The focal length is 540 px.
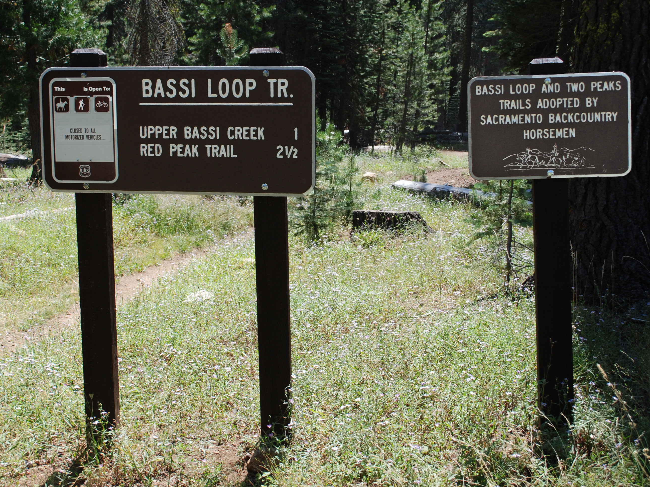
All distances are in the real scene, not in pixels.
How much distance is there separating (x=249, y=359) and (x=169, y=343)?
0.85 metres

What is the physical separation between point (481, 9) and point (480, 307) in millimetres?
43286

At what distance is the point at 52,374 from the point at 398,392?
2.48 meters

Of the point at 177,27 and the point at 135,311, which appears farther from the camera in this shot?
the point at 177,27

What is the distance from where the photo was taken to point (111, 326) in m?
3.06

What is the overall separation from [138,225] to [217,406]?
7010 mm

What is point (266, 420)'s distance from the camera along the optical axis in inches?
117

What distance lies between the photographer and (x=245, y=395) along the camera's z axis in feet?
11.4

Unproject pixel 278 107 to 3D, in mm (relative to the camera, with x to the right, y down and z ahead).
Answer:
(-237, -696, 2782)

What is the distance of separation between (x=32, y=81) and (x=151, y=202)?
808cm

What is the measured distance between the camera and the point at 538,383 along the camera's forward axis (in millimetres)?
2904

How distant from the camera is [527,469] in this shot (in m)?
2.62

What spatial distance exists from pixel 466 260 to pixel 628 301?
6.84 feet

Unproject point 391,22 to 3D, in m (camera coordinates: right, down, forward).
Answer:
(3.98, -13.27, 32.40)

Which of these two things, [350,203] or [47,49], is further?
[47,49]

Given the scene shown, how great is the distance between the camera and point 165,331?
4730 mm

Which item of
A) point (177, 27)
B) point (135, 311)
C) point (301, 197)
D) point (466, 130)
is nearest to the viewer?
point (135, 311)

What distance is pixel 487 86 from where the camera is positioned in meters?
2.85

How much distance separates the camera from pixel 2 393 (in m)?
3.64

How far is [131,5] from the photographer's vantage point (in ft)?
49.1

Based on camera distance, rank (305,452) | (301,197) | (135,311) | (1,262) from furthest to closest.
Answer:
1. (301,197)
2. (1,262)
3. (135,311)
4. (305,452)

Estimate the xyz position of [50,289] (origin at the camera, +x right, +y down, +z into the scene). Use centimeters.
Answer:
(-346, 58, 690)

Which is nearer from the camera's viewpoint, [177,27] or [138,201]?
[138,201]
